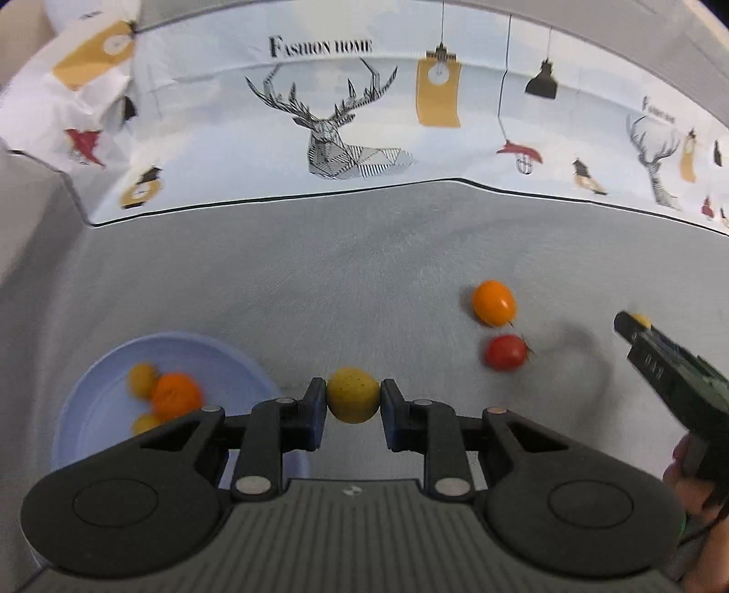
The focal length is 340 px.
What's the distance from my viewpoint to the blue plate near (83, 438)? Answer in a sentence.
Its depth is about 18.1 cm.
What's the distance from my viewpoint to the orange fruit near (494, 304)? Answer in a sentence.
Its depth is about 26.1 cm.
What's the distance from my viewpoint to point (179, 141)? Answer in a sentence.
Its depth is about 37.7 cm.
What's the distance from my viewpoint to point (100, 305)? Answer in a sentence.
Its depth is about 25.5 cm.
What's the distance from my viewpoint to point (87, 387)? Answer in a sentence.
Its depth is about 19.4 cm.
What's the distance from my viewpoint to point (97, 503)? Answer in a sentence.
Its depth is about 4.1 cm.
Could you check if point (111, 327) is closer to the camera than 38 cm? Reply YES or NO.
YES
